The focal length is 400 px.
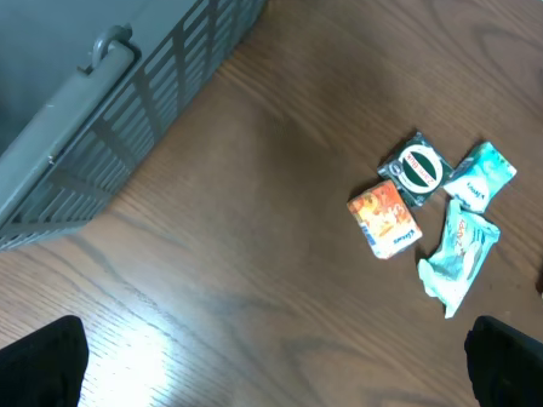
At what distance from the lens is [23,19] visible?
0.40 meters

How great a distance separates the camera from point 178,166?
434 millimetres

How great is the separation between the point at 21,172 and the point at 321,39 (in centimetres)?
41.0

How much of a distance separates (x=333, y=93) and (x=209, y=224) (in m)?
0.21

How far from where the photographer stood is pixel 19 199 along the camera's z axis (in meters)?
0.15

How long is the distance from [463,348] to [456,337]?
1.5cm

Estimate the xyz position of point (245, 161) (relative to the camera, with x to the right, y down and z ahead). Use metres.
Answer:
(-0.029, -0.047, 0.445)

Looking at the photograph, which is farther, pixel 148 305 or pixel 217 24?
pixel 148 305

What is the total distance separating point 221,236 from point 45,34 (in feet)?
0.91

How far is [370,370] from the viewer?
0.44 m

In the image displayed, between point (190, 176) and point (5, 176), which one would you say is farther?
point (190, 176)

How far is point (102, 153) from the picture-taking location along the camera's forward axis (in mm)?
254

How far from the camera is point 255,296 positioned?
0.43 meters

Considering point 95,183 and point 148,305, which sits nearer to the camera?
point 95,183

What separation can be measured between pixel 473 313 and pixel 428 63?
1.023ft

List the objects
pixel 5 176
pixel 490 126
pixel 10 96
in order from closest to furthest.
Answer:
pixel 5 176
pixel 10 96
pixel 490 126

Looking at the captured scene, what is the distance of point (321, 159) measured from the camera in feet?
1.51

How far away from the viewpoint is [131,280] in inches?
16.29

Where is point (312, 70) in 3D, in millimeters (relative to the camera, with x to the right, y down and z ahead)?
(49, -159, 469)

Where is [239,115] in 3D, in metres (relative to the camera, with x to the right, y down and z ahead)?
(-0.037, -0.101, 0.450)

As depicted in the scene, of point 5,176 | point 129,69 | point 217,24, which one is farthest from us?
point 217,24

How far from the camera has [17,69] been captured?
39.2cm

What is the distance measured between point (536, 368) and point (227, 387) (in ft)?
1.29
